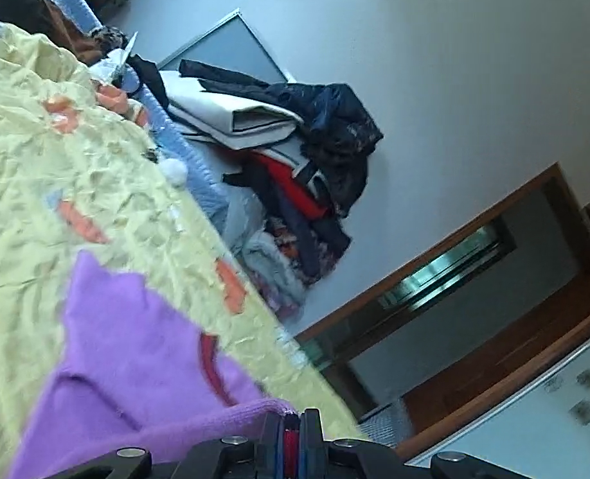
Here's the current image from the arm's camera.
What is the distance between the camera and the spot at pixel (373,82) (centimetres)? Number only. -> 259.8
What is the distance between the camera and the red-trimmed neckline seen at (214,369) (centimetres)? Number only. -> 53.9
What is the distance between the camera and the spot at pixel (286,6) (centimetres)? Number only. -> 257.2
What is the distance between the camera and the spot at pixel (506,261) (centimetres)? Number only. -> 328.8
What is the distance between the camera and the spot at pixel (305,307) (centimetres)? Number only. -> 277.0
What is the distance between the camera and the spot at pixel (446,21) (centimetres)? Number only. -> 253.6
